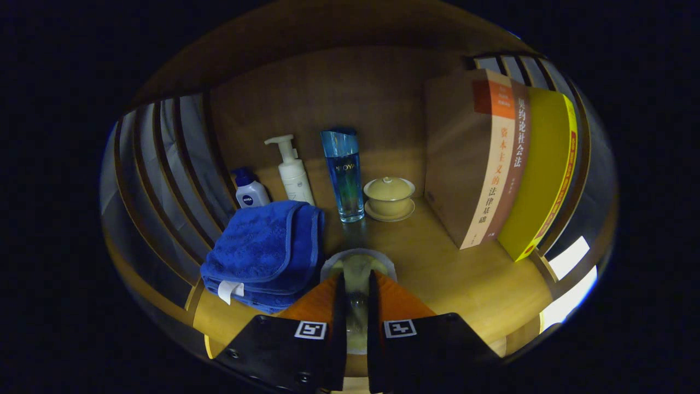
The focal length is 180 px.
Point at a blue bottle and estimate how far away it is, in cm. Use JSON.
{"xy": [339, 138], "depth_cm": 24.5}
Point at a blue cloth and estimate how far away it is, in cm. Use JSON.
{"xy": [266, 256], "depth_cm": 18.6}
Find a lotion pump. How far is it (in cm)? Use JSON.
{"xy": [295, 181], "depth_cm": 30.8}
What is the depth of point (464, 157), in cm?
19.3
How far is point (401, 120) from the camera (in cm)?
28.9
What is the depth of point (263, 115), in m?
0.269
